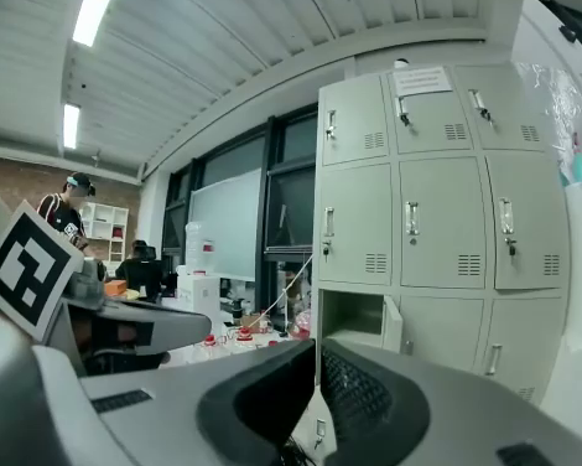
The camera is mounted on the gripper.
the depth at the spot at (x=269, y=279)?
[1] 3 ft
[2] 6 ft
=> 2
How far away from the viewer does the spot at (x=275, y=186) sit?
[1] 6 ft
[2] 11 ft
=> 1
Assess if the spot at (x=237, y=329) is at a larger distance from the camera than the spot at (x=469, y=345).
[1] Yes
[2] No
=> 1
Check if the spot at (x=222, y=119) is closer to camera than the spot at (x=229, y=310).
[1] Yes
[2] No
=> 2
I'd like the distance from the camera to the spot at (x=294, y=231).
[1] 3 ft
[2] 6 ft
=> 2
